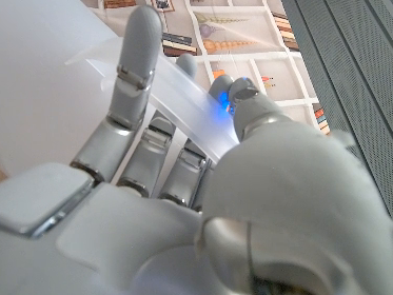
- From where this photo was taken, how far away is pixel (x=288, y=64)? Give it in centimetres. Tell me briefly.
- Depth: 82.5 cm.
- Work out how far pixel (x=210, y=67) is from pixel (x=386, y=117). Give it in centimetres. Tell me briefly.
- approx 110.8 cm
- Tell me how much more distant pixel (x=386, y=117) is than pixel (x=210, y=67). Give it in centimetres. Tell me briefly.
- Roughly 53.2 cm farther from the camera.
